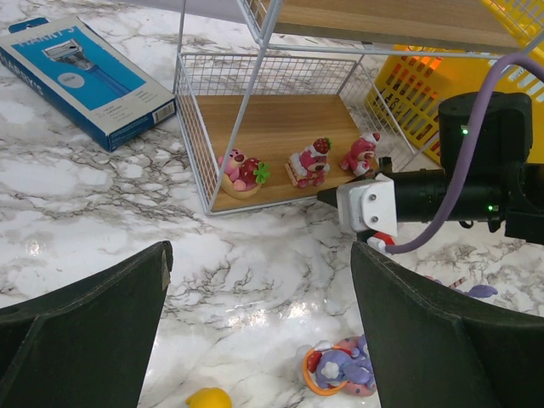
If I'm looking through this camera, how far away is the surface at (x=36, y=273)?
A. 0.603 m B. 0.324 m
B

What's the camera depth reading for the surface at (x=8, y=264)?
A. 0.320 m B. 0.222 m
A

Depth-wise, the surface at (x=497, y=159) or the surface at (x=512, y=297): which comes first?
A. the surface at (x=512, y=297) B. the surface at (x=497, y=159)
B

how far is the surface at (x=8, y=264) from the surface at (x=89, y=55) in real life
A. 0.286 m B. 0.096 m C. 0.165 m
A

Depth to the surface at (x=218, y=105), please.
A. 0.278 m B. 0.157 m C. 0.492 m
C

